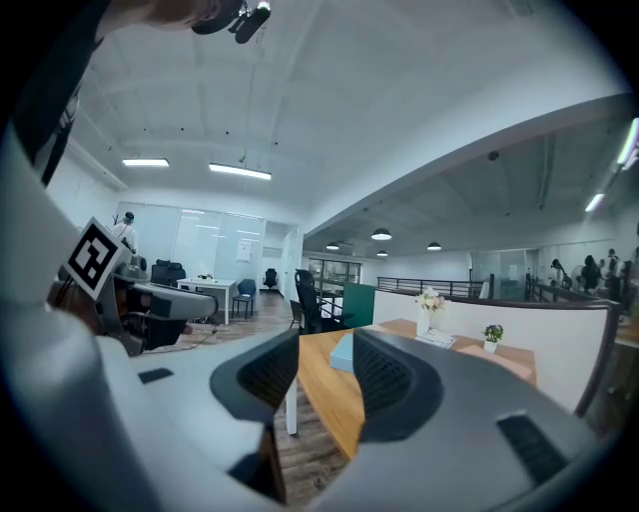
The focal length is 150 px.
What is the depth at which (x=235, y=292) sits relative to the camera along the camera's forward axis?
3.12m

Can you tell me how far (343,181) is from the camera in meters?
2.52

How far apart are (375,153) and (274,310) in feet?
12.91

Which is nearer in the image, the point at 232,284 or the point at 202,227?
the point at 232,284

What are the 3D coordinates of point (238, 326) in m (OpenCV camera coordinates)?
(-1.599, 1.319, 2.356)

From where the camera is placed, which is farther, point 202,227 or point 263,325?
point 202,227

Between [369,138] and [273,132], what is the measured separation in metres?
1.94

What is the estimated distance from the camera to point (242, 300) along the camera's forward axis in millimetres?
2811

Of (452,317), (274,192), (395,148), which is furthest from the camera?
(274,192)

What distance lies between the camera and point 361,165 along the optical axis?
2.06 m

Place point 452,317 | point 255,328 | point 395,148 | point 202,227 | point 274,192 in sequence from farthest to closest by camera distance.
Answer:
1. point 274,192
2. point 202,227
3. point 255,328
4. point 395,148
5. point 452,317

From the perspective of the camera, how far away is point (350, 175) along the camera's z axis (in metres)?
2.32

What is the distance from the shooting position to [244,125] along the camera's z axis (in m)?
2.20

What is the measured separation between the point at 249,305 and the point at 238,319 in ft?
1.85

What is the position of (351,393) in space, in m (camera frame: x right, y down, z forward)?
(0.083, 0.442, 0.372)

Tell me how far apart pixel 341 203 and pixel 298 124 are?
5.883 ft

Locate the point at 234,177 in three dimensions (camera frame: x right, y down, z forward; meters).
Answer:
(-2.361, -1.974, 3.269)

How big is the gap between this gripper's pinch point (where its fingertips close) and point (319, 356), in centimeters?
63.4

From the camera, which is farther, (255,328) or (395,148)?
(255,328)

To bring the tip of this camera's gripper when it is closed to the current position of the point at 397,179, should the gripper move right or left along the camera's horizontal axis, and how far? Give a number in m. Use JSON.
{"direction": "right", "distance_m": 0.792}

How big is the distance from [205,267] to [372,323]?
147.24 inches

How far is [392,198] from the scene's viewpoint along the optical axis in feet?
13.79

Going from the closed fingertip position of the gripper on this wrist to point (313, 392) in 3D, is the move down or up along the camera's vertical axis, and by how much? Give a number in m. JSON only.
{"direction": "down", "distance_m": 0.380}

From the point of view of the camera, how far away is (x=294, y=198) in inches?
158.97

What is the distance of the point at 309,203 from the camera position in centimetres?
419.6

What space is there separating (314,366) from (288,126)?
3.51 m

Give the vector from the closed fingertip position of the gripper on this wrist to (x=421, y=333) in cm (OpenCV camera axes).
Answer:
(60.7, 44.3, 67.5)
